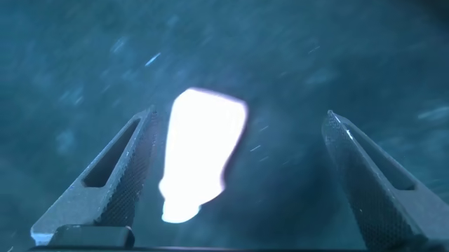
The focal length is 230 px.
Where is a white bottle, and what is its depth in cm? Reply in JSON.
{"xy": [209, 114], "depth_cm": 17.7}
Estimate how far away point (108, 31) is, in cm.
18.3
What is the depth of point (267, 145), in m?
0.198
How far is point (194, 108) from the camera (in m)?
0.177
